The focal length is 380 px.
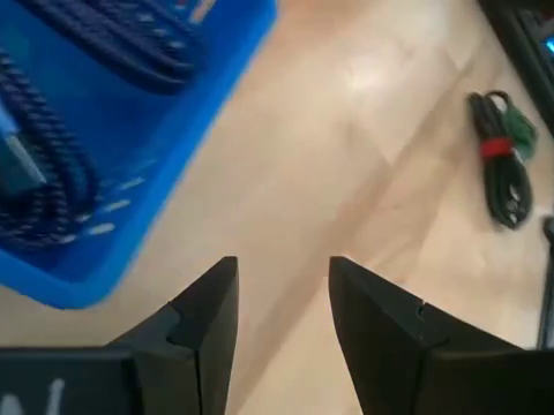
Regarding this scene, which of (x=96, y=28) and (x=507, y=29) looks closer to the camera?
(x=96, y=28)

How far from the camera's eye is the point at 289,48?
20.9 cm

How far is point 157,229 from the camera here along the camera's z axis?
13.4cm

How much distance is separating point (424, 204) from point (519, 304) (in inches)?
5.39

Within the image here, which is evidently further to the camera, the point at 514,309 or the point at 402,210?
the point at 514,309

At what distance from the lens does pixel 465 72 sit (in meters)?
0.366

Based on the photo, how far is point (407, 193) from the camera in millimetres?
247

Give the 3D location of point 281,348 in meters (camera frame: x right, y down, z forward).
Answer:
(0.001, 0.059, 0.155)

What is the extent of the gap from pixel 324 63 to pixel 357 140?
0.050m

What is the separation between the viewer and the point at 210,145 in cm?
15.8

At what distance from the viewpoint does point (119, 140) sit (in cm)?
12.9

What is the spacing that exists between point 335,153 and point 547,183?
353 mm

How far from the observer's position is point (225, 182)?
6.24 inches

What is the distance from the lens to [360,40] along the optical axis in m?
0.260

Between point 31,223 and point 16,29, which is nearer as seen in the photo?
point 31,223

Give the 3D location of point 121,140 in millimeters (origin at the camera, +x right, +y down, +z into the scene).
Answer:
(-55, -24, 130)

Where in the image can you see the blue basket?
(112, 173)

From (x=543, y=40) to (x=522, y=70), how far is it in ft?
0.161
